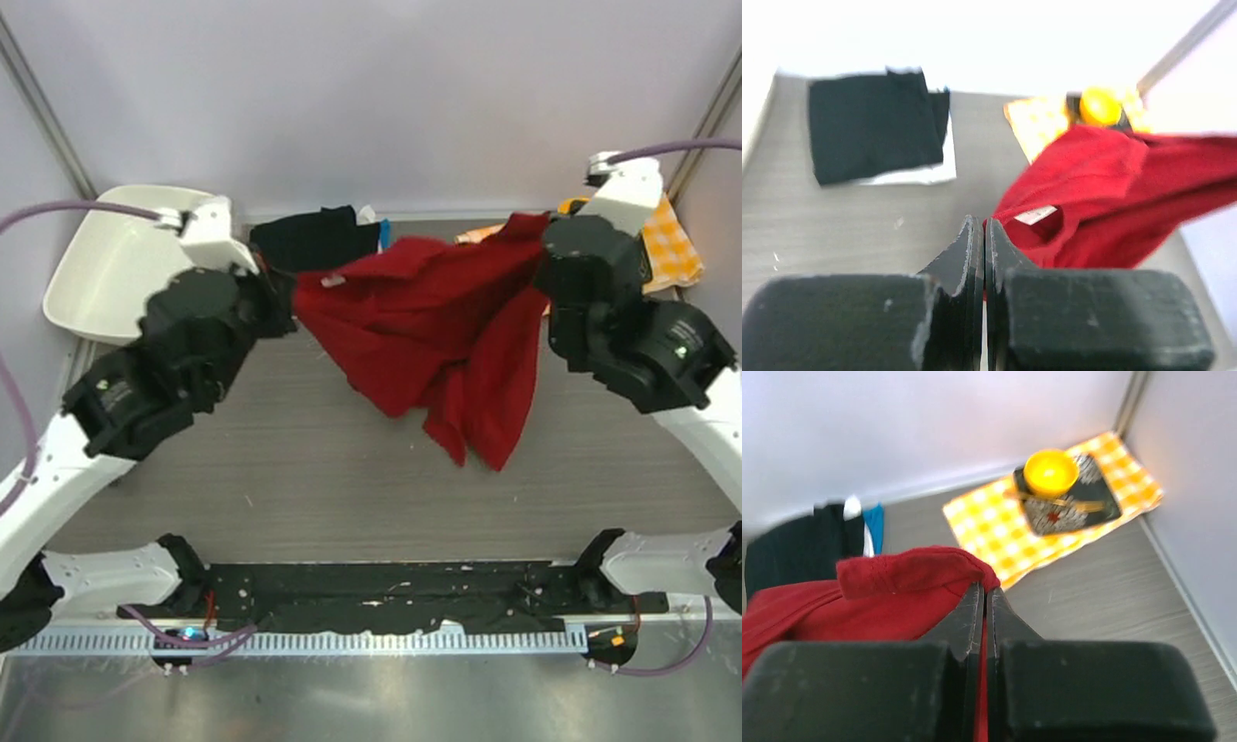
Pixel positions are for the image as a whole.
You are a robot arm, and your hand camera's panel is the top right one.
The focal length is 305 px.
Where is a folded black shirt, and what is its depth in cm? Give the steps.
Pixel: (869, 124)
Endpoints: (810, 134), (947, 114)
Size in pixels = √((947 - 810)² + (134 - 114)²) = 138 px
Real size ≈ 24.7 cm
Distance = focal length × real size / size in pixels = 305 × 24.7 / 138 = 54.6 cm
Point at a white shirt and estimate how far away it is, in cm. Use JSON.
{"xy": [916, 172], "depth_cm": 55.3}
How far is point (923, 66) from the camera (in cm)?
67.5
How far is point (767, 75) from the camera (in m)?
0.504
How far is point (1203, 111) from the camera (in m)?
0.745
